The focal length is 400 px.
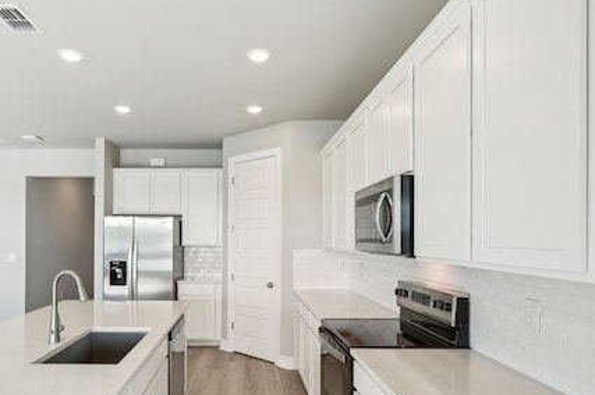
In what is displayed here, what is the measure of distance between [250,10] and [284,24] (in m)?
0.26

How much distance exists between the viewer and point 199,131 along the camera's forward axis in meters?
4.88

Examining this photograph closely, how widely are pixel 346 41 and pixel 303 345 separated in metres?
2.45

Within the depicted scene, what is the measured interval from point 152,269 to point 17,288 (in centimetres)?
233

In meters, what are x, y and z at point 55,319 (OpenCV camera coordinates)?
(-1.19, 0.59, 1.79)

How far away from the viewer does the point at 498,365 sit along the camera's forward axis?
1743 mm

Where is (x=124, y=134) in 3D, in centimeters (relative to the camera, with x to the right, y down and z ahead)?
(-219, -80, 494)

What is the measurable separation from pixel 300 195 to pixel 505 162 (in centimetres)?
319

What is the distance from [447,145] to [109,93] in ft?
9.99

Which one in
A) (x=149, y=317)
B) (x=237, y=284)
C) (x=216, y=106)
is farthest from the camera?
(x=237, y=284)

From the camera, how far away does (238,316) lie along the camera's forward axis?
4751 mm

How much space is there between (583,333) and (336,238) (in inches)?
88.4

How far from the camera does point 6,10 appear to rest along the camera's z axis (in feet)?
7.13

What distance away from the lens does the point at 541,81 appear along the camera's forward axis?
119cm

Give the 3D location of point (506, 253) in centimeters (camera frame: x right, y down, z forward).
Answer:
(63, 18, 131)

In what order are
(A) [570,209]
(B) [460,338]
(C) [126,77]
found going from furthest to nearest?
(C) [126,77], (B) [460,338], (A) [570,209]

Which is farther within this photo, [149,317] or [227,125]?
[227,125]

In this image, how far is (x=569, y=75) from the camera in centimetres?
109

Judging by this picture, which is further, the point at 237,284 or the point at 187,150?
the point at 187,150

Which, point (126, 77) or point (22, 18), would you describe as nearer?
point (22, 18)

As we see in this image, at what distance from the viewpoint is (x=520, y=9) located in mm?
1296

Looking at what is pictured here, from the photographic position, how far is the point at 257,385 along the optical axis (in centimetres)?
366

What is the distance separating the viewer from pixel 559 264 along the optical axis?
109 centimetres
